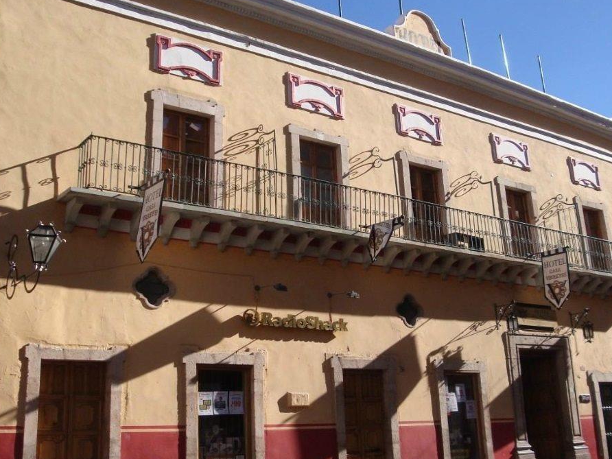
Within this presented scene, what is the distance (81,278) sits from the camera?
32.9 feet

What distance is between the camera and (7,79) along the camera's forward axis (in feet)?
33.7

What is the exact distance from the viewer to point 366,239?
484 inches

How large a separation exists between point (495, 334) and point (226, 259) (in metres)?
6.10

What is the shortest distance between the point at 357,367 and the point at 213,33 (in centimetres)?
622

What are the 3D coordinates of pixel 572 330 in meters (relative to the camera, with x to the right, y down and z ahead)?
(5.83, 2.20, 15.79)

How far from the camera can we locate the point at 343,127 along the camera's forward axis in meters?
13.5

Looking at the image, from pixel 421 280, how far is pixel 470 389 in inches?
90.9

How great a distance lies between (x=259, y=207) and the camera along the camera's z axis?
1182 cm

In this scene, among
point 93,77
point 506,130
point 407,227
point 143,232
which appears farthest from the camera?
point 506,130

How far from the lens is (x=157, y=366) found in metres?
10.3

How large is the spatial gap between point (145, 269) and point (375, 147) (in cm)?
536

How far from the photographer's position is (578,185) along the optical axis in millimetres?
17507

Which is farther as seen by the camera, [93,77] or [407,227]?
[407,227]

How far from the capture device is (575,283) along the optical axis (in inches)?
623

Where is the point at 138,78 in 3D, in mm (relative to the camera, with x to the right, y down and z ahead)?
(-2650, -2396, 11420)

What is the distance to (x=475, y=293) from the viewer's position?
14407mm

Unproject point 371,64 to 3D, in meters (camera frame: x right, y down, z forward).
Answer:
(1.31, -3.30, 14.41)

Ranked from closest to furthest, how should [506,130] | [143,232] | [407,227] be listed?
[143,232], [407,227], [506,130]

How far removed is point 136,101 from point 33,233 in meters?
3.05

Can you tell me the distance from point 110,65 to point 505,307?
29.3 feet

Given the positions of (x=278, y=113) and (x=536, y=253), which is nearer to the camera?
(x=278, y=113)

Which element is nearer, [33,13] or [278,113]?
[33,13]
